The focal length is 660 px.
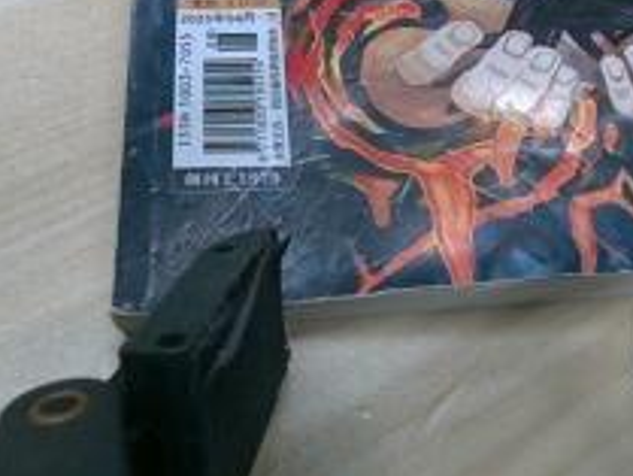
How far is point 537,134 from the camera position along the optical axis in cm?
11.2

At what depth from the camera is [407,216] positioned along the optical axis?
10.5 centimetres

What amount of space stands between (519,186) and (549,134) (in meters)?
0.014

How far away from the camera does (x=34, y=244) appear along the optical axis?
0.119 m

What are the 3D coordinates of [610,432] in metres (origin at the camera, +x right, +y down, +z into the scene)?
(0.050, 0.033, 0.107)

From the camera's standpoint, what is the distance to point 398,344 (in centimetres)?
11.3

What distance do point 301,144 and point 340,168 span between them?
0.011m

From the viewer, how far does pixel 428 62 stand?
119 mm

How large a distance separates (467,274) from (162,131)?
5.9cm

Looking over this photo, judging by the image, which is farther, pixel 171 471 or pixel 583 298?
pixel 583 298

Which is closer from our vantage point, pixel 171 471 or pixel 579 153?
pixel 171 471

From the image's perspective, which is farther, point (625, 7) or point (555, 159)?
point (625, 7)

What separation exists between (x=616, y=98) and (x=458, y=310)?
0.050 metres

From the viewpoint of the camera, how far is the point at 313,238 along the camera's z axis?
0.103m

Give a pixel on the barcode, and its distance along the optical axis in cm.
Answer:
(228, 89), 12.5 cm

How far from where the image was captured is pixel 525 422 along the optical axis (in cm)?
10.8

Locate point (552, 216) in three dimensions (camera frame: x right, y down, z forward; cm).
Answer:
(3.9, -0.3, 10.3)

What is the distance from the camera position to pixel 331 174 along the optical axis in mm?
109
